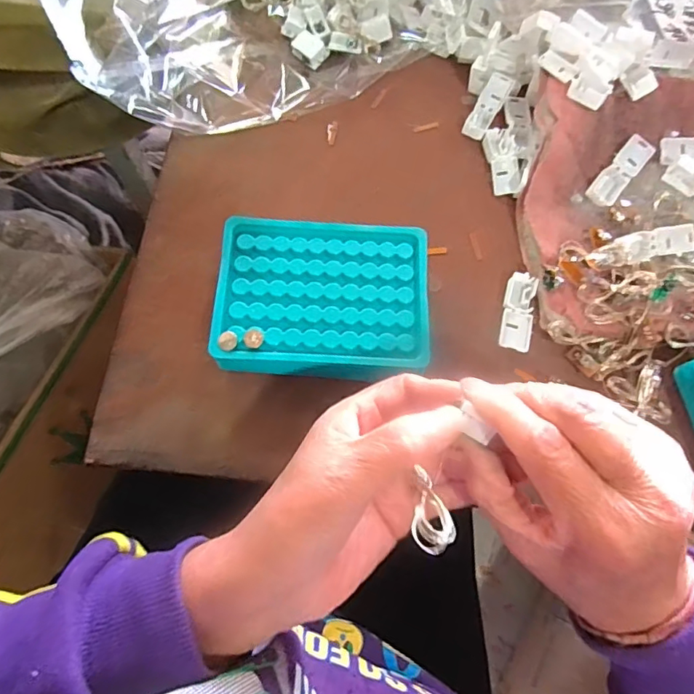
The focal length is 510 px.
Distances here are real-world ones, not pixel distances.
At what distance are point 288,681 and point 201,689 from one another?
0.039m

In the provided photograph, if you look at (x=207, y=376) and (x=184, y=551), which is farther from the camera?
(x=207, y=376)

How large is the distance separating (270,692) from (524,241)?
0.315m

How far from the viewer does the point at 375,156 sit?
0.401 m

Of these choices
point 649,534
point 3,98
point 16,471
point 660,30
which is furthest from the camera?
point 16,471

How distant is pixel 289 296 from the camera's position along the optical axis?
1.059 feet

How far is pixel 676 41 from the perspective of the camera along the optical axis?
1.179ft

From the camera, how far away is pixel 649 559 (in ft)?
0.624

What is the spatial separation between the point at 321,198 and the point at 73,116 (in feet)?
0.993

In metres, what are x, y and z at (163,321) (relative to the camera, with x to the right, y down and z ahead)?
(-0.124, -0.018, 0.344)

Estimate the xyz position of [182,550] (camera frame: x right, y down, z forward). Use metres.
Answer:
(-0.076, 0.092, 0.241)

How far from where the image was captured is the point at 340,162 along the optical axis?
15.57 inches

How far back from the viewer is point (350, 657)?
0.282 meters

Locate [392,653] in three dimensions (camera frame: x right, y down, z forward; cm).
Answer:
(2.8, 18.9, 33.2)

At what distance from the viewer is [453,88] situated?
42.2 cm

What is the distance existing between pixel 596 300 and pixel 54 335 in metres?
0.541

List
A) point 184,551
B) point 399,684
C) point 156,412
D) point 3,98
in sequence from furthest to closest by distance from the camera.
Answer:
point 3,98 > point 156,412 > point 399,684 > point 184,551

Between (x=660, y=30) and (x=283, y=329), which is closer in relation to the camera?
(x=283, y=329)

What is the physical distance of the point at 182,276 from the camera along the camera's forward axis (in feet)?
1.151

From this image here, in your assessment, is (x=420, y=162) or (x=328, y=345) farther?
(x=420, y=162)

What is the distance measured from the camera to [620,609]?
21.5 centimetres

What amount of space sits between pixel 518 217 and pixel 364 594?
1.316 feet

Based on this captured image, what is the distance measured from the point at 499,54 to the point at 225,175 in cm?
24.4
